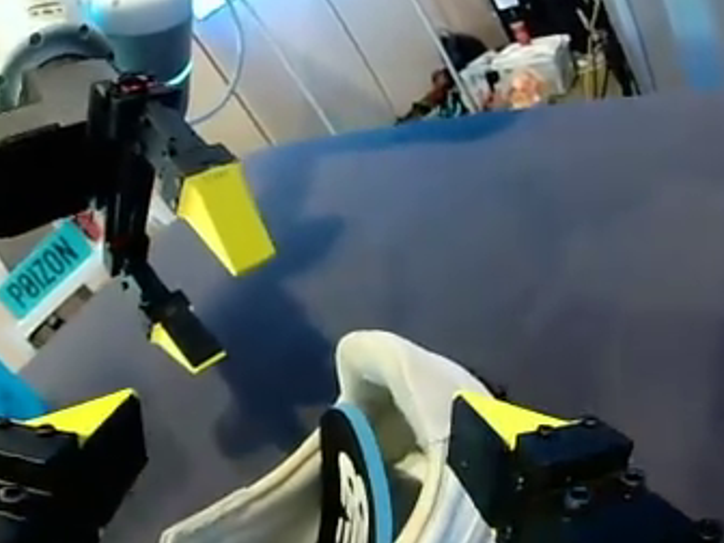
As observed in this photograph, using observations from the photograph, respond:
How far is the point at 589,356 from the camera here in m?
0.231

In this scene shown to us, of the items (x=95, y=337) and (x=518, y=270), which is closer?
(x=518, y=270)

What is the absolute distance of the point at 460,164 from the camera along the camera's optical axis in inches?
18.48

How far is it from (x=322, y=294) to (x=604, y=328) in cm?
25.4

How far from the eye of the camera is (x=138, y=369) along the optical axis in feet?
1.575

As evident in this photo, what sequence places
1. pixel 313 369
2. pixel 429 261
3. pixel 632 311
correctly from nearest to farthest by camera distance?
1. pixel 632 311
2. pixel 313 369
3. pixel 429 261

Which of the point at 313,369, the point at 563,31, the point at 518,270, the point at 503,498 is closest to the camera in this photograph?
the point at 503,498

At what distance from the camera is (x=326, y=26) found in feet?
7.449

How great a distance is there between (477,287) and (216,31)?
6.757ft

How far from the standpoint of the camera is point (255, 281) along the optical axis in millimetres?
508

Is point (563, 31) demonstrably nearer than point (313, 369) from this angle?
No

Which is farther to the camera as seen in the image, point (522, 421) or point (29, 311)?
point (29, 311)

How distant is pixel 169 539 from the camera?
0.416 ft

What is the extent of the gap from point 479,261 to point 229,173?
0.228 metres

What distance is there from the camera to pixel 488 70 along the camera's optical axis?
2.285m

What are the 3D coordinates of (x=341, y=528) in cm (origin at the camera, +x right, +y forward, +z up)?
(-0.4, 14.8, -9.5)

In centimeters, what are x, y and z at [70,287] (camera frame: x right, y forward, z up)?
(-102.8, 138.2, -8.0)

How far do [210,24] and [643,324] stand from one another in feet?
7.150

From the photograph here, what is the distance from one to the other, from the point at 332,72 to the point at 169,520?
246.7 cm

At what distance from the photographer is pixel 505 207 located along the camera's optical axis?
374 mm

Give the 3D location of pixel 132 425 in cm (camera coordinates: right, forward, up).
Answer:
(-5.5, 9.8, -4.0)

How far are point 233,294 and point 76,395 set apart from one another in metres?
0.274

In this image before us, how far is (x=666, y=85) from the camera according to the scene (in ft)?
1.979
